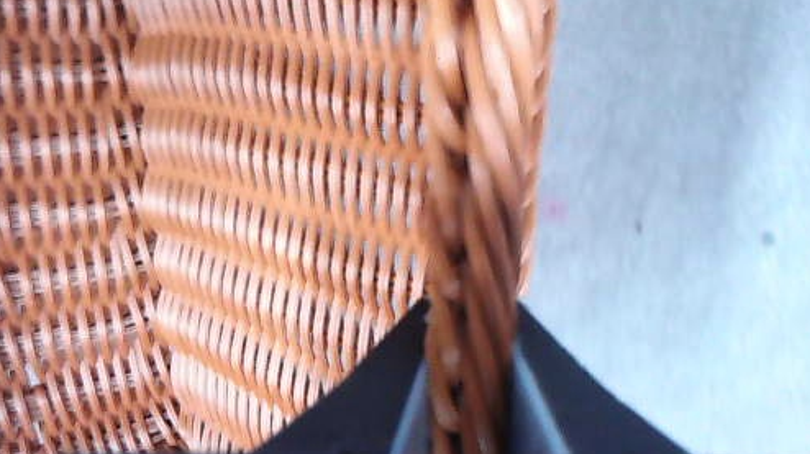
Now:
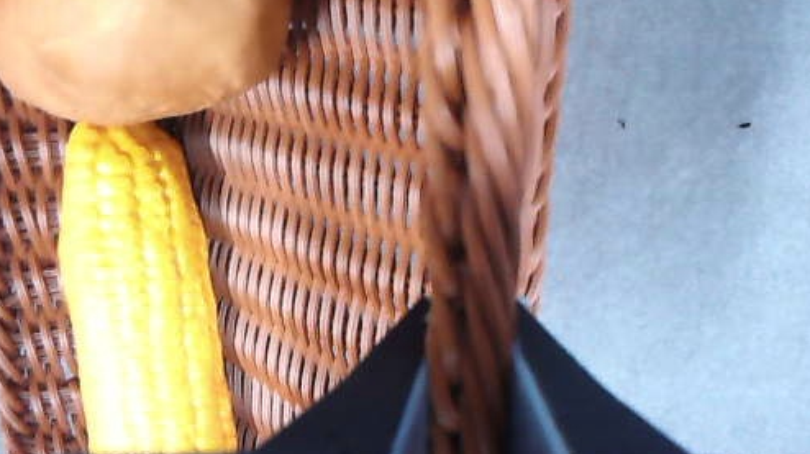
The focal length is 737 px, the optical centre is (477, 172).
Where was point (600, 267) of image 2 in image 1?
[608, 380]
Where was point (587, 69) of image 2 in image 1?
[605, 169]
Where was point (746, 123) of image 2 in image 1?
[770, 238]
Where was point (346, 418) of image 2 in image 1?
on the gripper
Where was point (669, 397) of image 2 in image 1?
out of view
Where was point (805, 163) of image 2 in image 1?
out of view
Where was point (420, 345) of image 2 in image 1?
on the gripper
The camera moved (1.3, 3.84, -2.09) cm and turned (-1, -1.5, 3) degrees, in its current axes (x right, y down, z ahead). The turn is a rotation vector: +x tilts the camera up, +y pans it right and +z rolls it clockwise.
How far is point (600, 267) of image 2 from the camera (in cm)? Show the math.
Match in image 1: (608, 380)
Lens distortion: small
Without the rotation = (608, 380) rotated by (1, 1.5, -3) degrees = (638, 360)
Shift in y = 360 - 267 = 93 px
Pixels from centre = 360 - 172 = 188 px
Depth = (focal length * move down - pixels from centre * move ahead) / shift = (737 * 3.84 - 188 * (-2.09)) / 93 = (2830.08 - (-392.92)) / 93 = 3223 / 93 = 34.7 cm
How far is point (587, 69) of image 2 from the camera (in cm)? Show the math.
Match in image 1: (605, 169)
Lens distortion: small
Without the rotation = (605, 169) rotated by (1, 1.5, -3) degrees = (624, 149)
Shift in y = 149 - 69 = 80 px
Pixels from centre = 149 - 172 = -23 px
Depth = (focal length * move down - pixels from centre * move ahead) / shift = (737 * 3.84 - (-23) * (-2.09)) / 80 = (2830.08 - 48.07) / 80 = 2782.01 / 80 = 34.8 cm
